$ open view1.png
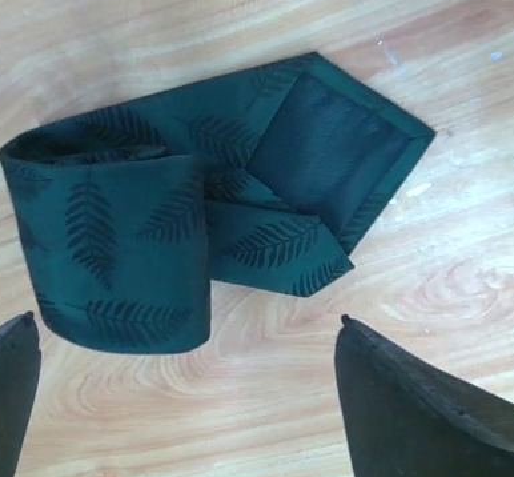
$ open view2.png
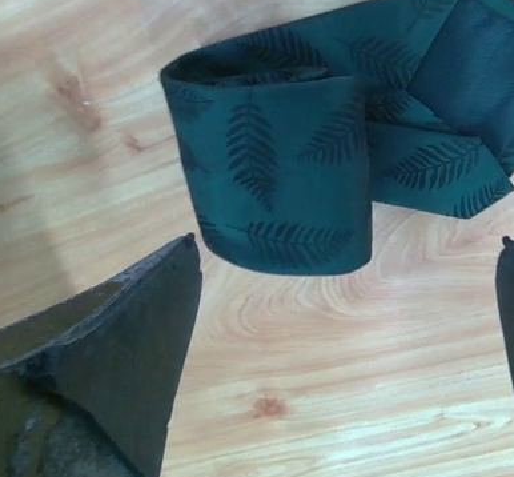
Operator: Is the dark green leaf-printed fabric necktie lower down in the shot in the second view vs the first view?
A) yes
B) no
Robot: B
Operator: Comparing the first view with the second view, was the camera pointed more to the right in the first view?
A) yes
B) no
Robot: A
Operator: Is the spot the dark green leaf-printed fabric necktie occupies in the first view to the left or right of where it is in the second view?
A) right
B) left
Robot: B
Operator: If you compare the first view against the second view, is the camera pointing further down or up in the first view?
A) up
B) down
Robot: A
